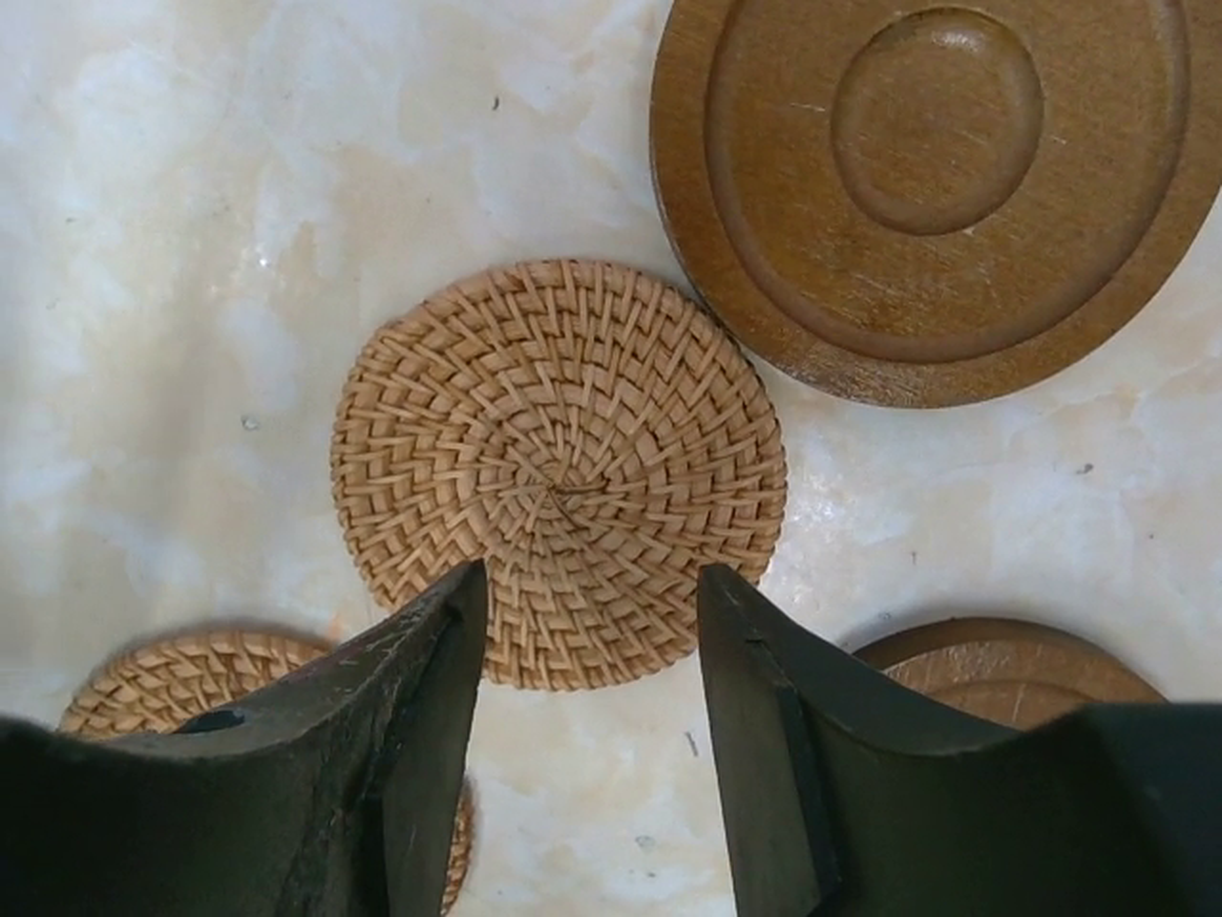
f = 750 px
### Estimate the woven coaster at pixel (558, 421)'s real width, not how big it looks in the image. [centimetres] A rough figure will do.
10 cm

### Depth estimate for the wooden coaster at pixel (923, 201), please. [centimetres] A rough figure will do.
15 cm

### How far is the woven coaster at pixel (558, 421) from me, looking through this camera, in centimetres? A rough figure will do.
16 cm

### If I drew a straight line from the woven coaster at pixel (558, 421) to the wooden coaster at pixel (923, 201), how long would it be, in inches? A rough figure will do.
3 in

